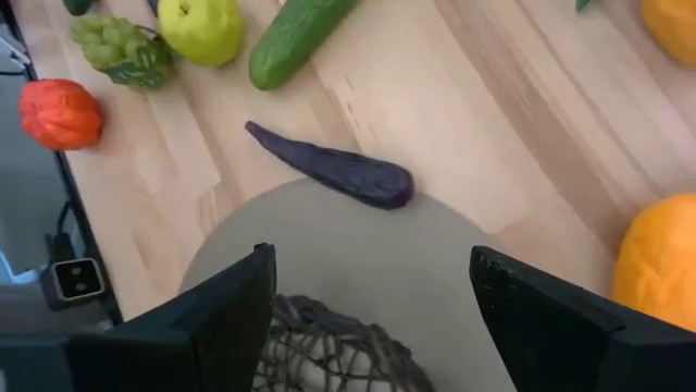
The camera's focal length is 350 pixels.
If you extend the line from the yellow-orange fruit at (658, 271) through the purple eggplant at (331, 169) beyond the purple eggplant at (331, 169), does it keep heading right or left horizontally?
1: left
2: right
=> 1
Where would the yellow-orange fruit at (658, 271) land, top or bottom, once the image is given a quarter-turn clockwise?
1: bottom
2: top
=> 1
